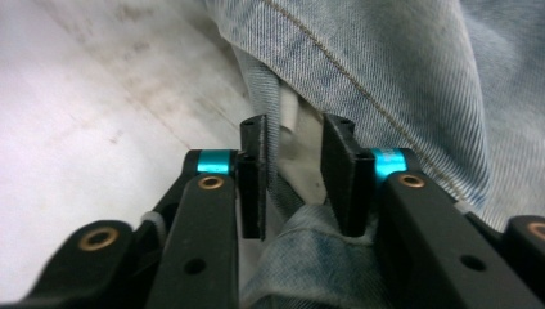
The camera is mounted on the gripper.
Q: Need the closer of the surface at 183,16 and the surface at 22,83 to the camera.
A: The surface at 22,83
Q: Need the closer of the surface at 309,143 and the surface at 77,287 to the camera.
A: The surface at 77,287
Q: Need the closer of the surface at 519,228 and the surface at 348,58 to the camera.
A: The surface at 519,228
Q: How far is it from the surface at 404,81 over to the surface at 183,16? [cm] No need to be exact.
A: Approximately 13 cm
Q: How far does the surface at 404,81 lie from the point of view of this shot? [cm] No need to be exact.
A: Approximately 12 cm
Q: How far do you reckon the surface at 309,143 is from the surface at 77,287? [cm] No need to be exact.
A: Approximately 9 cm
